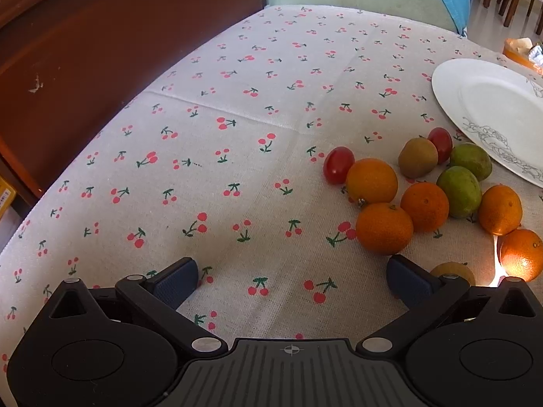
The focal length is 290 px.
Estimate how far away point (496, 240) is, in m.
0.156
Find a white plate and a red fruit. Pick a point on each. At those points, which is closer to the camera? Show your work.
White plate: at (499, 109), depth ~ 23.4 cm
Red fruit: at (336, 165), depth ~ 18.0 cm
Depths: 18.0 < 23.4
Answer: red fruit
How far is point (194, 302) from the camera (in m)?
0.141
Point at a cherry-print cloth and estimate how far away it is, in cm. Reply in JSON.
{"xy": [209, 168], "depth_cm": 19.6}
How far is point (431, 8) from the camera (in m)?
0.321
